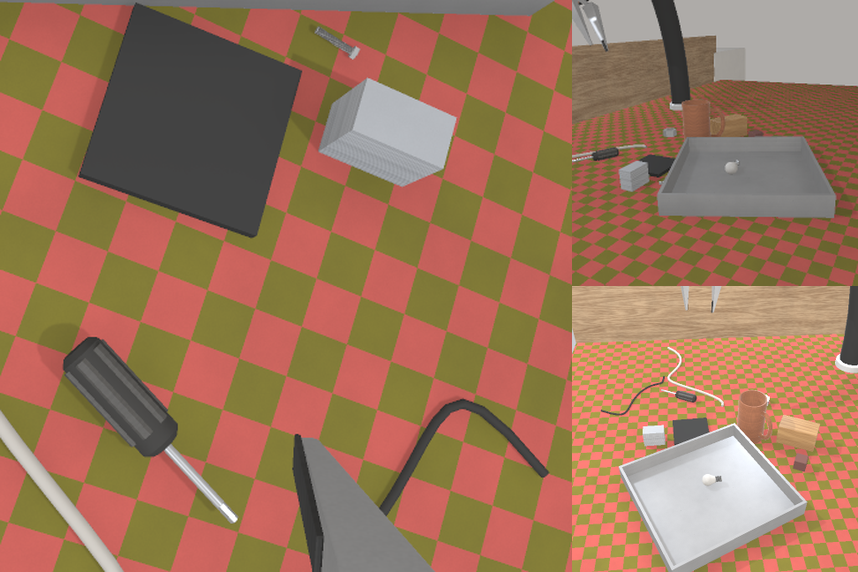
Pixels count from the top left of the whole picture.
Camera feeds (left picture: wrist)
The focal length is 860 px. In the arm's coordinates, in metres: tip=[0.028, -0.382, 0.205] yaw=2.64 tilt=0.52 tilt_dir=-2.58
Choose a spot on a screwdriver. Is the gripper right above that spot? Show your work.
Screwdriver: at (131, 408)
Where the gripper would land: (9, 407)
Gap right in the image ≈ 0.050 m
Gap up in the image ≈ 0.001 m
Image right, in the arm's axes = (cos(yaw), sin(yaw)) = (cos(2.64), sin(2.64)) = (-0.877, 0.481)
Image up, in the arm's axes = (-sin(yaw), cos(yaw)) = (-0.481, -0.877)
Move = gap right · image right + gap up · image up = 0.050 · (-0.877, 0.481) + 0.001 · (-0.481, -0.877) = (-0.044, 0.023) m
New position = tip + move = (0.028, -0.382) + (-0.044, 0.023) = (-0.016, -0.359) m
Length of the move = √((-0.044)² + 0.023²) = 0.050 m
Lined up (within 0.02 m)? 0.050 ≥ 0.02, so no
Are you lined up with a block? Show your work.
Block: at (387, 134)
Where the gripper would land: (9, 407)
Gap right in the image ≈ 0.164 m
Gap up in the image ≈ 0.129 m
Image right, in the arm's axes = (cos(yaw), sin(yaw)) = (cos(2.64), sin(2.64)) = (-0.877, 0.481)
Image up, in the arm's axes = (-sin(yaw), cos(yaw)) = (-0.481, -0.877)
Move = gap right · image right + gap up · image up = 0.164 · (-0.877, 0.481) + 0.129 · (-0.481, -0.877) = (-0.206, -0.034) m
New position = tip + move = (0.028, -0.382) + (-0.206, -0.034) = (-0.178, -0.416) m
Length of the move = √((-0.206)² + (-0.034)²) = 0.209 m
Lined up (within 0.02 m)? 0.209 ≥ 0.02, so no
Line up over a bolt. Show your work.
Bolt: at (337, 42)
Where the gripper would land: (9, 407)
Gap right in the image ≈ 0.156 m
Gap up in the image ≈ 0.186 m
Image right, in the arm's axes = (cos(yaw), sin(yaw)) = (cos(2.64), sin(2.64)) = (-0.877, 0.481)
Image up, in the arm's axes = (-sin(yaw), cos(yaw)) = (-0.481, -0.877)
Move = gap right · image right + gap up · image up = 0.156 · (-0.877, 0.481) + 0.186 · (-0.481, -0.877) = (-0.226, -0.088) m
New position = tip + move = (0.028, -0.382) + (-0.226, -0.088) = (-0.198, -0.470) m
Length of the move = √((-0.226)² + (-0.088)²) = 0.243 m
Lined up to begin with (within 0.02 m)? 0.243 ≥ 0.02, so no
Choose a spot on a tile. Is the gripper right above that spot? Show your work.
Tile: at (192, 122)
Where the gripper would land: (9, 407)
Gap right in the image ≈ 0.079 m
Gap up in the image ≈ 0.135 m
Image right, in the arm's axes = (cos(yaw), sin(yaw)) = (cos(2.64), sin(2.64)) = (-0.877, 0.481)
Image up, in the arm's axes = (-sin(yaw), cos(yaw)) = (-0.481, -0.877)
Move = gap right · image right + gap up · image up = 0.079 · (-0.877, 0.481) + 0.135 · (-0.481, -0.877) = (-0.134, -0.080) m
New position = tip + move = (0.028, -0.382) + (-0.134, -0.080) = (-0.106, -0.462) m
Length of the move = √((-0.134)² + (-0.080)²) = 0.156 m
Lined up (within 0.02 m)? 0.156 ≥ 0.02, so no
